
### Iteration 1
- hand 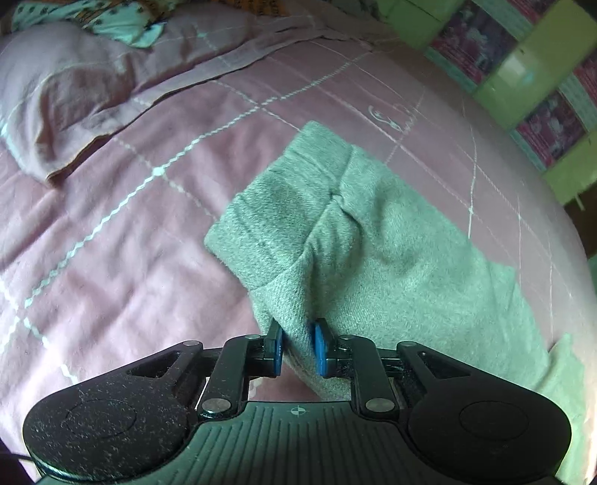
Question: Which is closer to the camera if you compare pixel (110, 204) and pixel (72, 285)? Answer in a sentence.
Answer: In this photo, of pixel (110, 204) and pixel (72, 285), the one closer to the camera is pixel (72, 285).


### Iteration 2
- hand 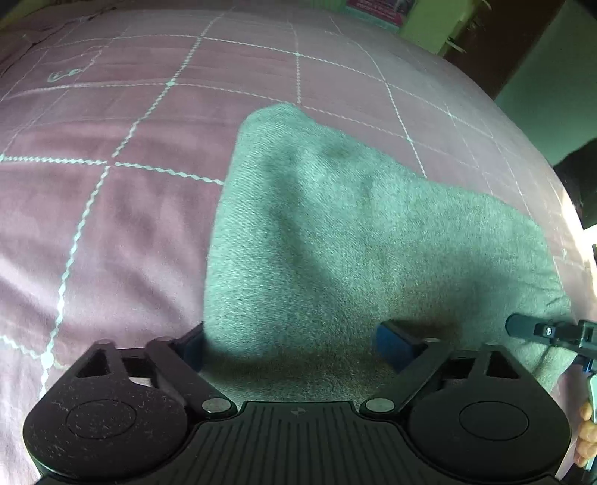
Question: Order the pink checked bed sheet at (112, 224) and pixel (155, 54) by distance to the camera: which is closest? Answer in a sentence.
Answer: Weighing the pink checked bed sheet at (112, 224) against pixel (155, 54) for camera distance, the nearer is the pink checked bed sheet at (112, 224).

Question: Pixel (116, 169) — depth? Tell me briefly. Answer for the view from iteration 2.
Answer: From the lens, pixel (116, 169) is about 16.0 cm away.

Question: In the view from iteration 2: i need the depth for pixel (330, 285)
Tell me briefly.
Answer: In camera coordinates, pixel (330, 285) has a depth of 14.9 cm.

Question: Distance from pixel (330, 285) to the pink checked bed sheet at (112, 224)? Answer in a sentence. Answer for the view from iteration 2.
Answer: distance from the pink checked bed sheet at (112, 224) to pixel (330, 285) is roughly 14.1 cm

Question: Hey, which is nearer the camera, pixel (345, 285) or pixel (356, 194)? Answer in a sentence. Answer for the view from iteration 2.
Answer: Comparing pixel (345, 285) with pixel (356, 194), the nearer to the camera is pixel (345, 285).

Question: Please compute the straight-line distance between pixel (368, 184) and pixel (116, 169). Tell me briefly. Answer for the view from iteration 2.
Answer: distance from pixel (368, 184) to pixel (116, 169) is roughly 17.9 cm

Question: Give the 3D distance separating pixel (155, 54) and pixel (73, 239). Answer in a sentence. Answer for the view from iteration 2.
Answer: The segment joining pixel (155, 54) and pixel (73, 239) has a length of 28.9 cm.

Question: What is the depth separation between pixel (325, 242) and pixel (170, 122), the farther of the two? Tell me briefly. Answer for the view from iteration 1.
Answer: Relative to pixel (325, 242), pixel (170, 122) is further back by 5.6 cm.

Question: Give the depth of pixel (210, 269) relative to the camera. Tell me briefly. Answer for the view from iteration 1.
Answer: Pixel (210, 269) is at a depth of 17.9 cm.

